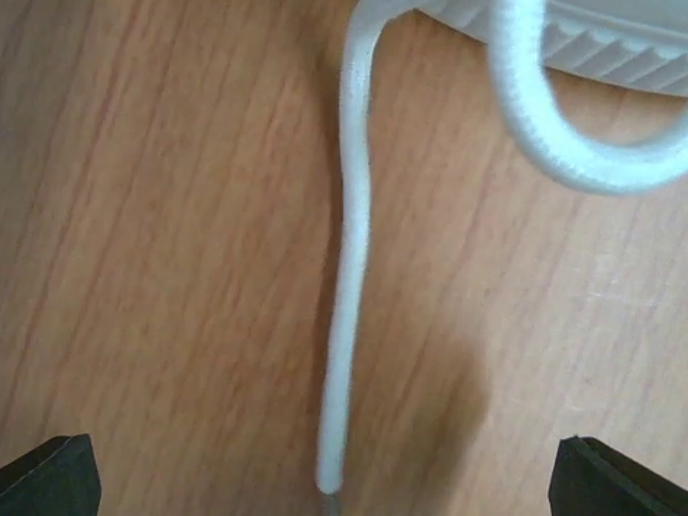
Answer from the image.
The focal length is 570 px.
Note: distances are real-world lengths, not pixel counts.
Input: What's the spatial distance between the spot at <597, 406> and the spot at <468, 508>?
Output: Somewhere around 34 mm.
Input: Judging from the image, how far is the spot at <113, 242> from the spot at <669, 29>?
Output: It comes to 100 mm.
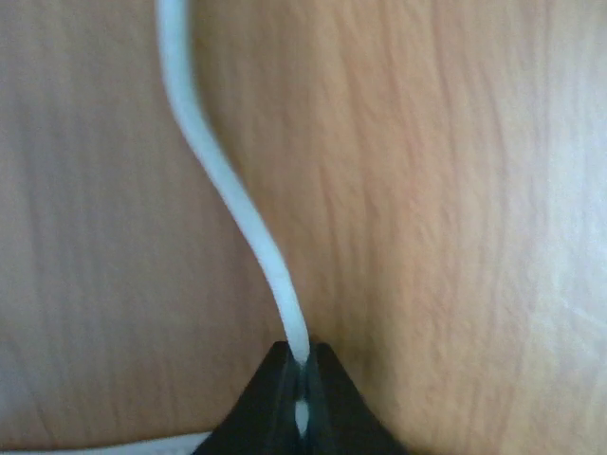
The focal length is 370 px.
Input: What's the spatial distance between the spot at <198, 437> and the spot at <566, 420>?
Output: Somewhere around 99 mm.
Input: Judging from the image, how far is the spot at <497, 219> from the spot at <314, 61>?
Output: It comes to 49 mm.
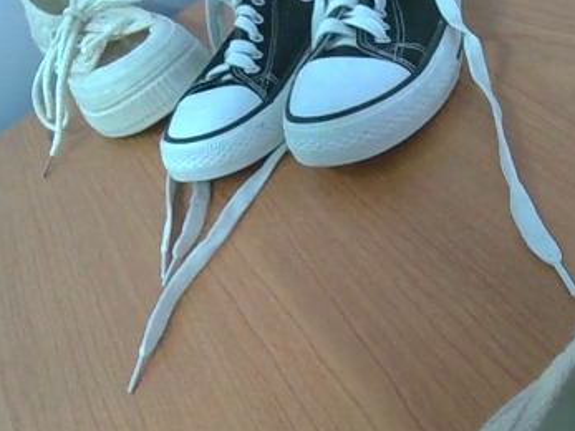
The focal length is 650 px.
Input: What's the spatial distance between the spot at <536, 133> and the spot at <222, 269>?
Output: Somewhere around 177 mm.
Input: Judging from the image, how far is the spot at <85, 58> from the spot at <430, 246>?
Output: It comes to 337 mm.
